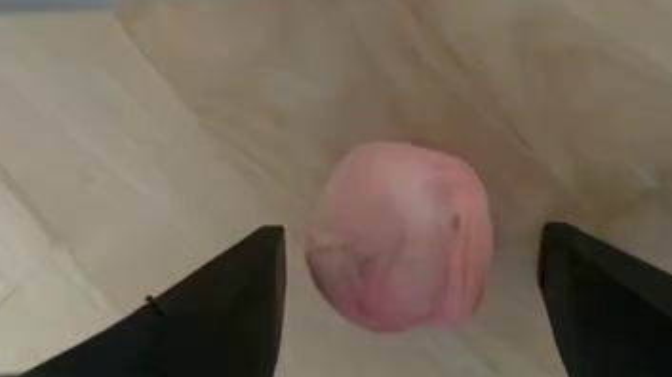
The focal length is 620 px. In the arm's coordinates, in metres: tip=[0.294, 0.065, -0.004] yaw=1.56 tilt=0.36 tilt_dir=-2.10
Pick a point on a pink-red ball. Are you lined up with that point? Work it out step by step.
Pink-red ball: pixel (398, 252)
Going straight down, the gripper lands at: (412, 249)
Offset right in the picture ≈ 0.000 m
Offset up in the picture ≈ 0.003 m
Picture right, in the arm's axes = (cos(yaw), sin(yaw)) = (cos(1.56), sin(1.56)) = (0.011, 1.000)
Picture up, in the arm's axes = (-sin(yaw), cos(yaw)) = (-1.000, 0.011)
Move = offset right * picture right + offset up * picture up = 0.000 * (0.011, 1.000) + 0.003 * (-1.000, 0.011) = (-0.003, 0.000) m
New position = tip + move = (0.294, 0.065) + (-0.003, 0.000) = (0.291, 0.065) m
Distance to move = sqrt((-0.003)^2 + 0.000^2) = 0.003 m
Lined up (within 0.02 m)? 0.003 < 0.02, so yes
